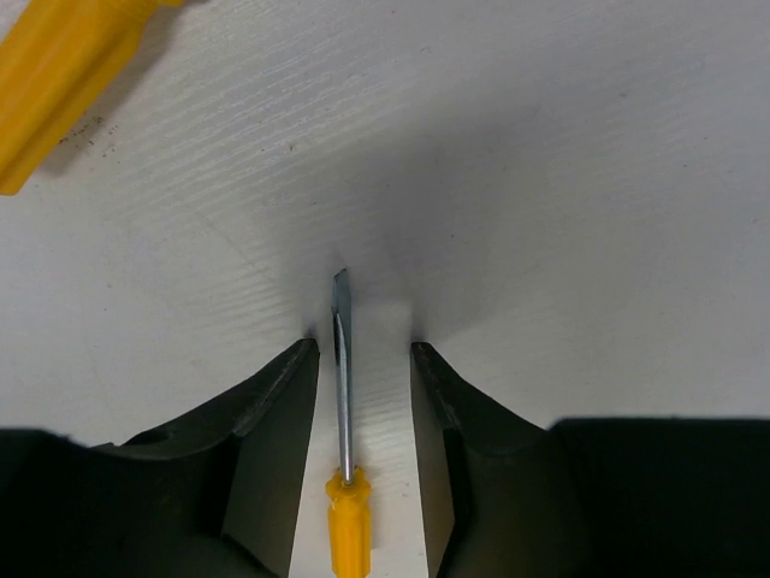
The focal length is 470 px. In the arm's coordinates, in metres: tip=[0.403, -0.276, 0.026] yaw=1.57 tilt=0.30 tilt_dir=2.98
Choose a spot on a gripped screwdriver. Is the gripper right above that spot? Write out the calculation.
Gripped screwdriver: at (345, 416)
Going straight down, the gripper lands at: (363, 349)
Offset right in the image ≈ -0.007 m
Offset up in the image ≈ -0.030 m
Image right, in the arm's axes = (cos(yaw), sin(yaw)) = (cos(1.57), sin(1.57)) = (0.001, 1.000)
Image up, in the arm's axes = (-sin(yaw), cos(yaw)) = (-1.000, 0.001)
Move = offset right * image right + offset up * image up = -0.007 * (0.001, 1.000) + (-0.030) * (-1.000, 0.001) = (0.030, -0.007) m
Target = tip + move = (0.403, -0.276) + (0.030, -0.007) = (0.433, -0.283) m
Length of the move = sqrt(0.030^2 + (-0.007)^2) = 0.031 m
Lined up (within 0.02 m)? 0.031 >= 0.02, so no
